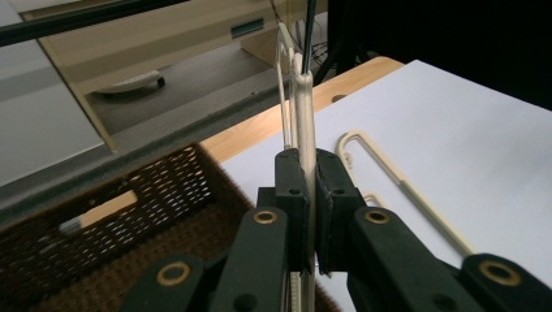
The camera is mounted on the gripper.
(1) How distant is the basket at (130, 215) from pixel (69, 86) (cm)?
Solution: 112.0 centimeters
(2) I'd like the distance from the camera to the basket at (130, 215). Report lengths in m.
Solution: 0.352 meters
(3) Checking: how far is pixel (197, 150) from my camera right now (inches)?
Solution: 13.8 inches
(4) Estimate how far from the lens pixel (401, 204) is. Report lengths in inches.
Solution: 16.1 inches
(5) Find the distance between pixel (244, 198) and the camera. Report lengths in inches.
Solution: 11.1 inches
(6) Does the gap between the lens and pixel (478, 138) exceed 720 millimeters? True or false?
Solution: False
